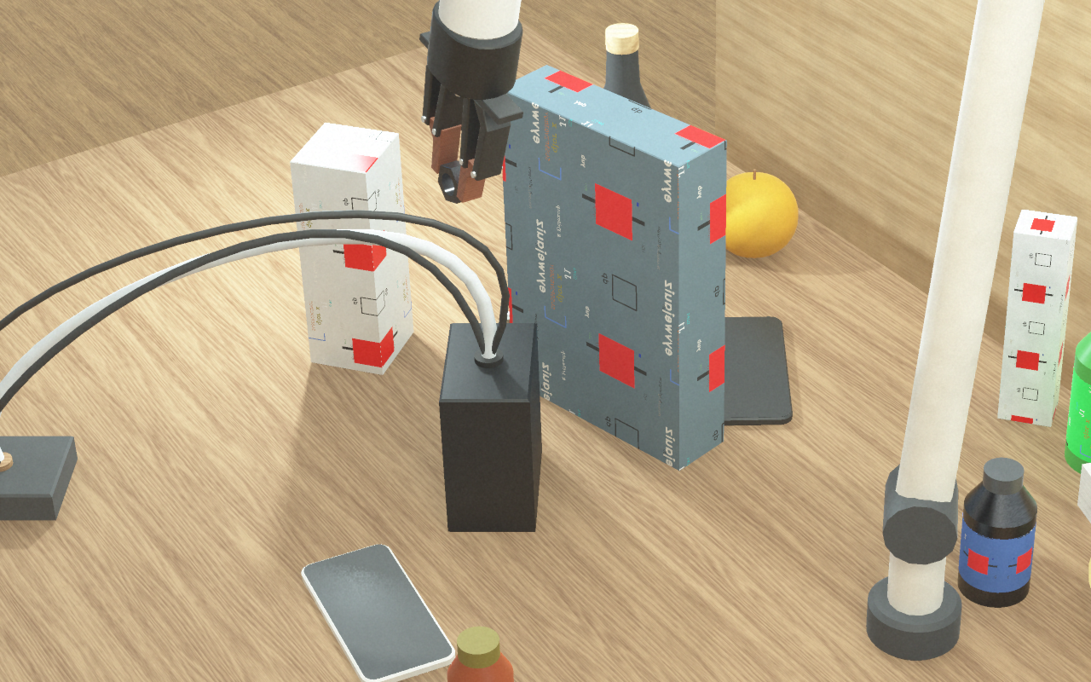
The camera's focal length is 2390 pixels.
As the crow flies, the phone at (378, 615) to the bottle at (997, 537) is 1.6ft.
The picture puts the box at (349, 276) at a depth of 6.8ft.
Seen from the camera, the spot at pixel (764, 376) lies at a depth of 6.9ft.
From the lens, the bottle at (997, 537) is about 5.9ft away.
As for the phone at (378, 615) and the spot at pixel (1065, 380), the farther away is the spot at pixel (1065, 380).
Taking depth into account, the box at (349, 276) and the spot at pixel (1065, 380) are 2.9ft apart.
